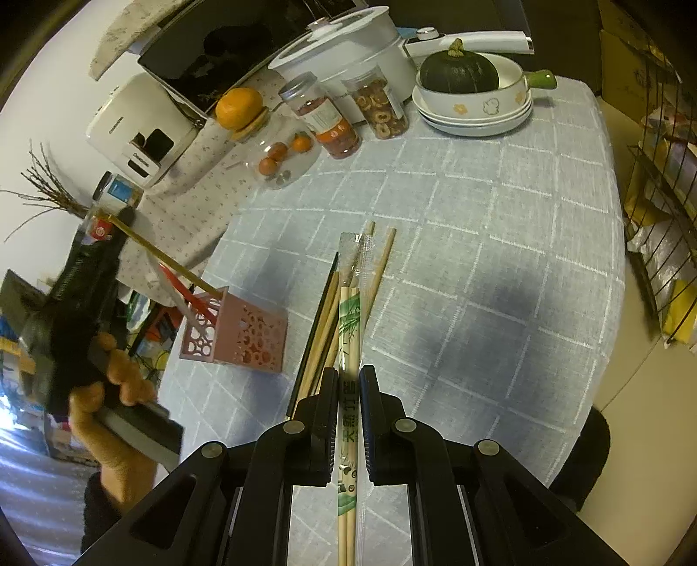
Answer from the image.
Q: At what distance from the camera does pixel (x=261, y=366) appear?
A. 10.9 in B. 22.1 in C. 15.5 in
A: A
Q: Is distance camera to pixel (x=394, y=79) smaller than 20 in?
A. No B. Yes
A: B
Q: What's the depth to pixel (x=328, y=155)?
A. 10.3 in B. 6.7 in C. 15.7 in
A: C
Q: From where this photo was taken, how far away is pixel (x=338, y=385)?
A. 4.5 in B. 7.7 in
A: A
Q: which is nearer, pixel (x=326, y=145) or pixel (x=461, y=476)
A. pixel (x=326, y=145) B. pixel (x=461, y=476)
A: B
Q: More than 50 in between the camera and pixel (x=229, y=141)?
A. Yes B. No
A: B
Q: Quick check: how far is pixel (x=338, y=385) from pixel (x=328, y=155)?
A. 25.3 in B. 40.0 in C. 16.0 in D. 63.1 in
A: C
